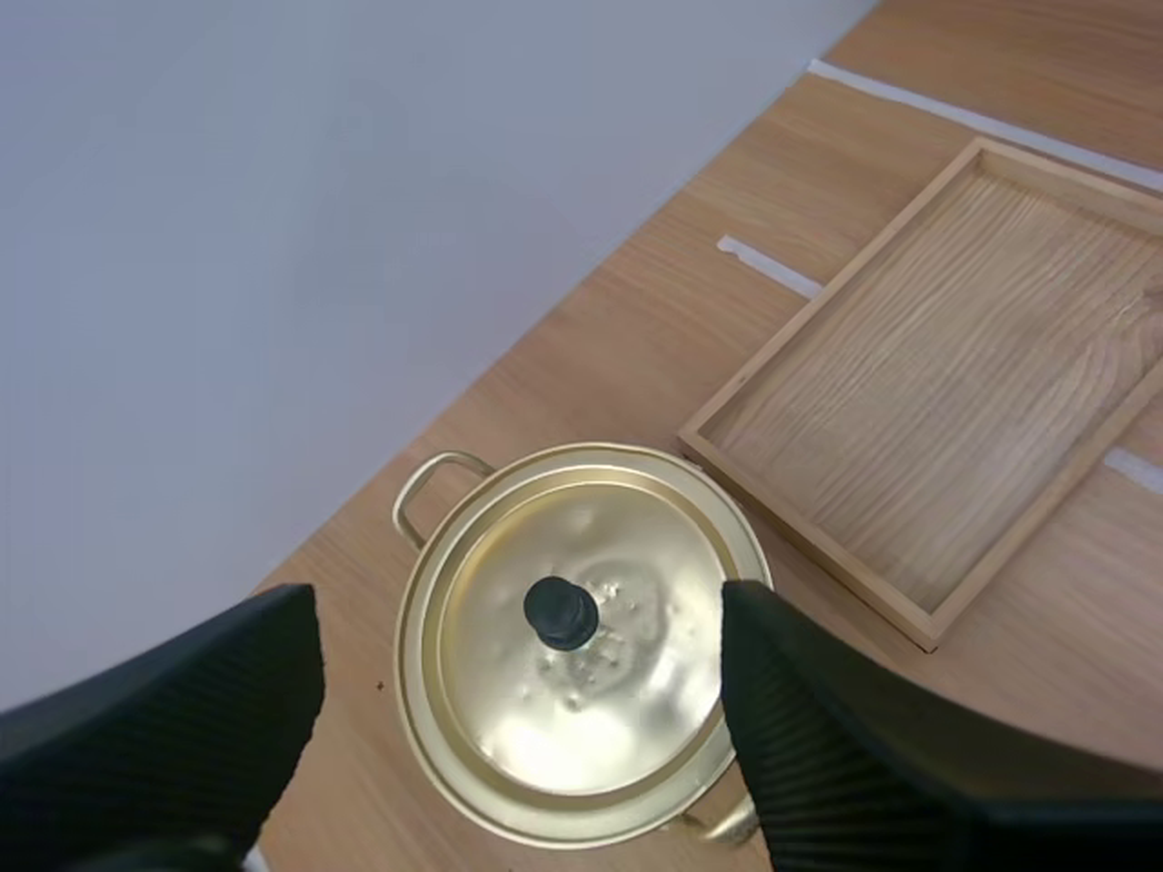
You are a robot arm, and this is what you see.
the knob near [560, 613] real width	3.4 cm
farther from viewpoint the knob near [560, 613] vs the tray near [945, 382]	the tray
